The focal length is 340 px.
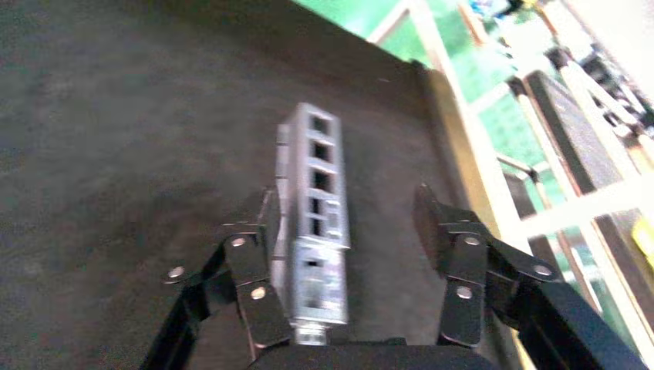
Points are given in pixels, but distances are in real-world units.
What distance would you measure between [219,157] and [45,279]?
0.09 meters

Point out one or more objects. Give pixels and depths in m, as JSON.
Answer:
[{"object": "container", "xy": [116, 153], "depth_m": 0.150}]

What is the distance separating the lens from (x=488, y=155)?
19.37 inches

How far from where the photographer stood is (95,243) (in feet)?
0.43

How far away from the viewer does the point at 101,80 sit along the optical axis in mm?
160

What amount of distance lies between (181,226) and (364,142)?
0.16 m

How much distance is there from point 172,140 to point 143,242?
0.178ft

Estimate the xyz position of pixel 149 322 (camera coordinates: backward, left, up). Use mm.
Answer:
(-85, 46, -34)

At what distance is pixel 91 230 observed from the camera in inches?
5.24

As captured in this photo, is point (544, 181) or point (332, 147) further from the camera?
point (544, 181)

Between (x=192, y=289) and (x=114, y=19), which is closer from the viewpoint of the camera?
(x=192, y=289)

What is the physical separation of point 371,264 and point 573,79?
118.6cm

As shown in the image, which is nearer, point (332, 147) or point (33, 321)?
point (33, 321)

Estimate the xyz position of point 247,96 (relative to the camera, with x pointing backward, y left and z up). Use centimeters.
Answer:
(-21.1, 5.0, 5.8)

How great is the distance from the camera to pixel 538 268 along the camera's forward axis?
0.10 m

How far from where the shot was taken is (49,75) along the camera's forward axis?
14.6 cm

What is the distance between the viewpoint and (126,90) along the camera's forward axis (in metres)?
0.17

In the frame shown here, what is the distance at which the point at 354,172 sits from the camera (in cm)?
24.4
